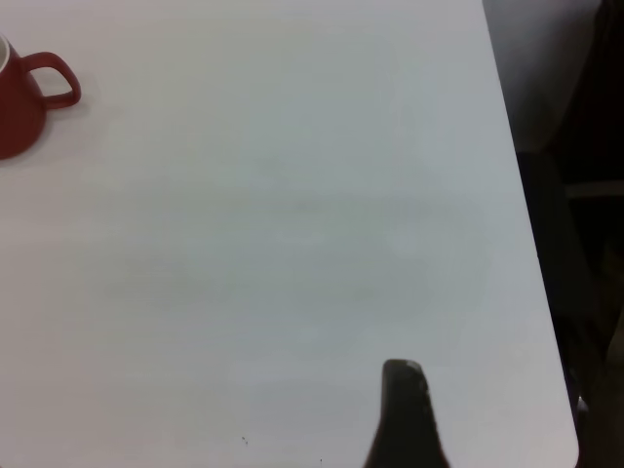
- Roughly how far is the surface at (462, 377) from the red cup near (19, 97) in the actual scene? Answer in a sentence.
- The distance is about 17.0 inches.
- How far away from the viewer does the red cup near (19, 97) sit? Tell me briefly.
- Depth: 20.0 inches.
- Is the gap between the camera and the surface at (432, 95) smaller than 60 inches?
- Yep
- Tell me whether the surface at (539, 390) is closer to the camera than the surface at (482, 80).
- Yep
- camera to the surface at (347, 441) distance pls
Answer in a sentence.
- Its depth is about 17.1 inches.
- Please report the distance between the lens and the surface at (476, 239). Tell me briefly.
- Close to 20.4 inches.
